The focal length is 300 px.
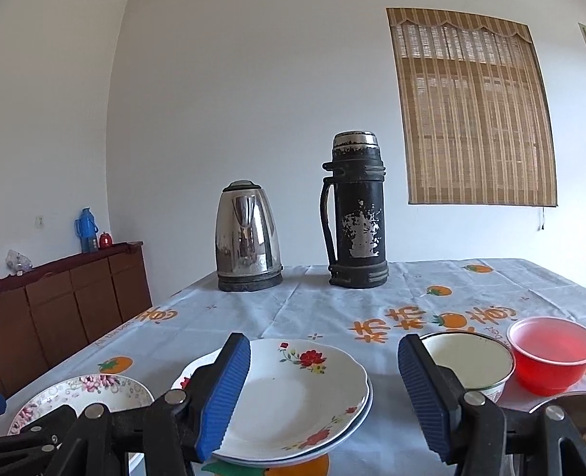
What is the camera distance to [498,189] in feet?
5.380

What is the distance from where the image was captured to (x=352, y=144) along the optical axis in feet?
1.918

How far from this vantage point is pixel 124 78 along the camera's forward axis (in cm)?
224.7

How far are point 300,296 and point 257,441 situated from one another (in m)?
0.397

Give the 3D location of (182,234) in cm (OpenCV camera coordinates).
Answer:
(-88.0, -4.1, 224.3)

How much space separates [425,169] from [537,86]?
1.239m

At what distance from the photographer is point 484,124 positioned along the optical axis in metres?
1.615

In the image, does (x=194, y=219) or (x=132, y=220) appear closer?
(x=194, y=219)

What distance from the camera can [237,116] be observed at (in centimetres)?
200.0

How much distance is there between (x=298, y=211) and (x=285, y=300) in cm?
144.2

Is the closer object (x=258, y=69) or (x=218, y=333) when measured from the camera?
(x=218, y=333)

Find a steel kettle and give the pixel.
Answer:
(248, 236)

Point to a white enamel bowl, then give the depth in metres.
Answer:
(468, 358), 0.249 metres

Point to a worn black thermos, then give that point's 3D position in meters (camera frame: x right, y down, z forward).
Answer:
[358, 215], at (0.133, -0.047, 0.593)

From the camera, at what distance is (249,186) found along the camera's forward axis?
0.674 meters

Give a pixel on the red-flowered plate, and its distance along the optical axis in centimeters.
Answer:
[296, 402], 25.1 centimeters

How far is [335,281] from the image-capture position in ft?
2.117

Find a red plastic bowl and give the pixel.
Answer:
(551,354)

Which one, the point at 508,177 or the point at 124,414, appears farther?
the point at 508,177

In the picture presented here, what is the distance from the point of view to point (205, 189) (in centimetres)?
213.6

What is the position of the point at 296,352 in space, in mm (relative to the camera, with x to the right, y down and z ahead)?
(2, 125, 306)

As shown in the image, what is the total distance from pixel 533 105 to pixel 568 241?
1.064 metres
